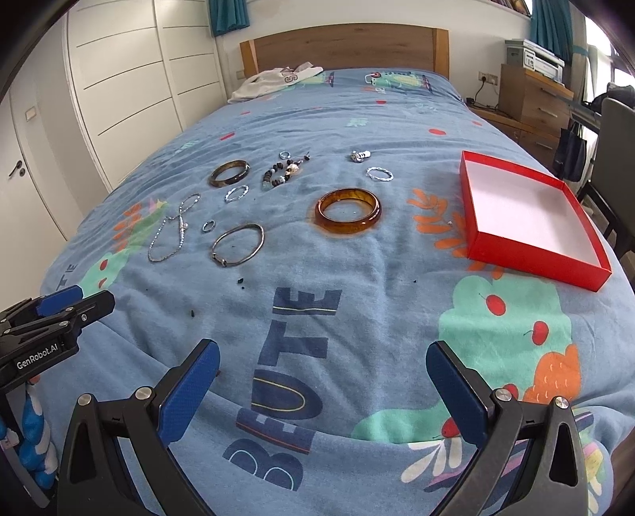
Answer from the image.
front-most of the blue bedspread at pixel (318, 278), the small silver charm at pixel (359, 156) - The blue bedspread
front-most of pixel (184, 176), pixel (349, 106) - Pixel (184, 176)
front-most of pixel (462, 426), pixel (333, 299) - Pixel (462, 426)
